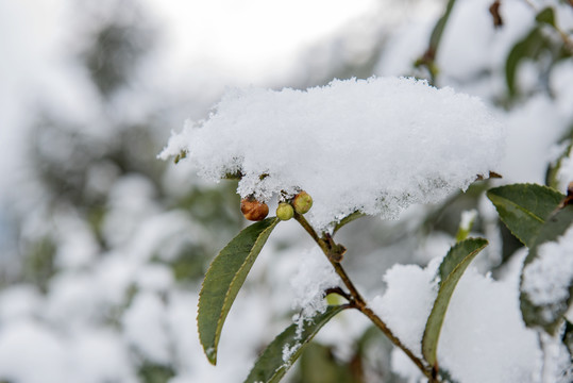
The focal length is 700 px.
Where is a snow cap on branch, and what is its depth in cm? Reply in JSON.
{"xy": [348, 145], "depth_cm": 28.2}
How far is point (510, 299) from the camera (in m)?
0.34
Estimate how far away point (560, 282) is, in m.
0.25
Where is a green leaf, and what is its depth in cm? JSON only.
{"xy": [228, 282], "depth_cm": 28.8}
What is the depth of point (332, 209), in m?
0.29
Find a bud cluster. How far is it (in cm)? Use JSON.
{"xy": [282, 210], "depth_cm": 27.7}
